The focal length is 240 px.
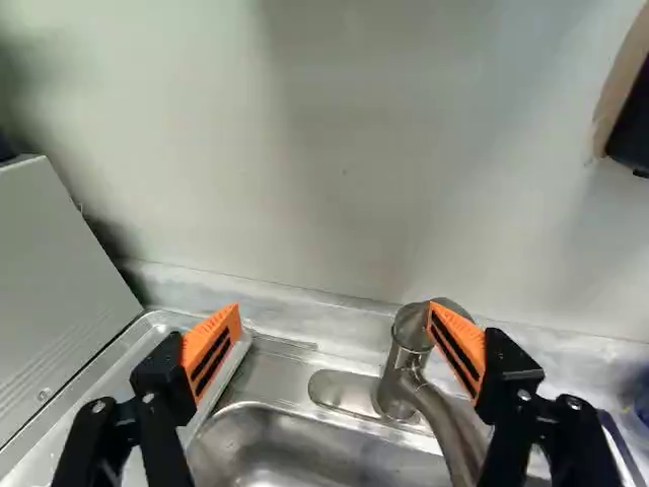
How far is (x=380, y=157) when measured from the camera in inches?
10.75

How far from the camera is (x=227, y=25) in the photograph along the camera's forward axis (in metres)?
0.233

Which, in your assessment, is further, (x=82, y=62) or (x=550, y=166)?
(x=82, y=62)

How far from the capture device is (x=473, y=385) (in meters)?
0.125

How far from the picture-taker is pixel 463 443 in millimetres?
155

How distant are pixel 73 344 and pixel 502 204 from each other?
62.2 centimetres

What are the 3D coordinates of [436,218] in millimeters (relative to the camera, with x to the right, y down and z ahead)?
(127, -44, 299)

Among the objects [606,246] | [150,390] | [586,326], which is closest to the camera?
[150,390]

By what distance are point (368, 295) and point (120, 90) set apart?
441mm

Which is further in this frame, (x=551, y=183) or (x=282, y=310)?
(x=282, y=310)

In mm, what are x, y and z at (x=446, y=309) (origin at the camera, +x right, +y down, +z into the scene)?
(75, 37, 160)

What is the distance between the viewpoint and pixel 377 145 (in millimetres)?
266

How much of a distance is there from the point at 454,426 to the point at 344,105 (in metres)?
0.299

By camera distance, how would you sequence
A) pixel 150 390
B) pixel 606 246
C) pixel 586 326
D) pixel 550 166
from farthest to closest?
pixel 586 326
pixel 606 246
pixel 550 166
pixel 150 390

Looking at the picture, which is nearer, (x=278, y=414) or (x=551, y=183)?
(x=551, y=183)

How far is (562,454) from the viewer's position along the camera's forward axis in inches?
3.76

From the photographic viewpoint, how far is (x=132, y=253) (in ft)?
1.573

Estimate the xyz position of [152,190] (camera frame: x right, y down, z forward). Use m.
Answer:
(-0.285, -0.101, 0.375)

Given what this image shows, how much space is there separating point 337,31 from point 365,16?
27mm

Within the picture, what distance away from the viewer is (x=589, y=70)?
190mm

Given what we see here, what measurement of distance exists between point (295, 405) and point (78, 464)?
323mm

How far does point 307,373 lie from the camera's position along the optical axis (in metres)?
0.397

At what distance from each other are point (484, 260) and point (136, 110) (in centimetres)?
49.3
